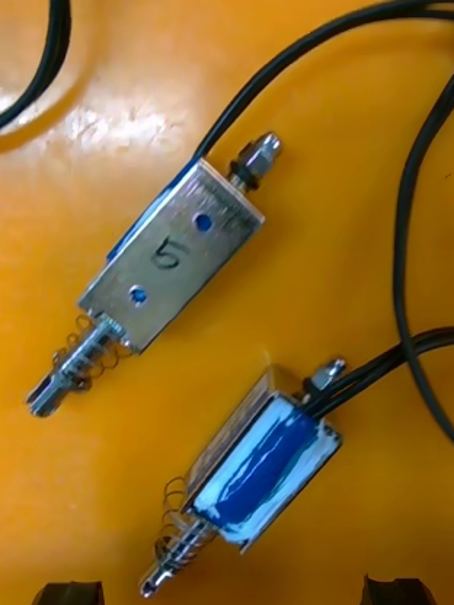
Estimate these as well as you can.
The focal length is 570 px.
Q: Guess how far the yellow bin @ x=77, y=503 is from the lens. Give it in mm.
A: Roughly 114 mm.
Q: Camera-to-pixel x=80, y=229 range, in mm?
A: 103 mm.
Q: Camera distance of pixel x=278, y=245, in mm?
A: Around 104 mm.
